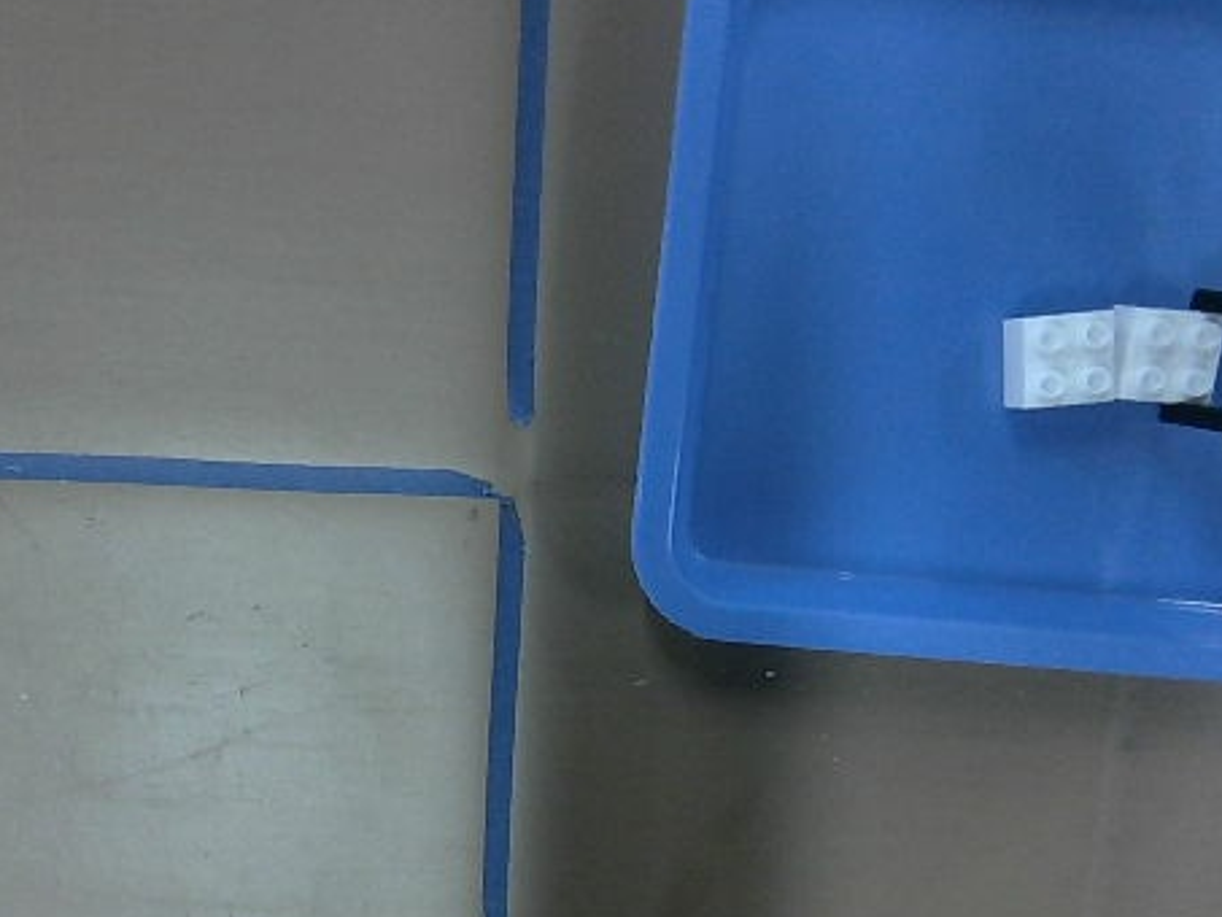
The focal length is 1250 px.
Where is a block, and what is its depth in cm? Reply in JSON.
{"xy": [1056, 354], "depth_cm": 43.9}
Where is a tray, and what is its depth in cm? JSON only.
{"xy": [929, 152], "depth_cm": 44.5}
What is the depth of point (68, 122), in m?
0.45
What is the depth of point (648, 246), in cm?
45.4
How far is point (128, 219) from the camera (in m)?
0.45
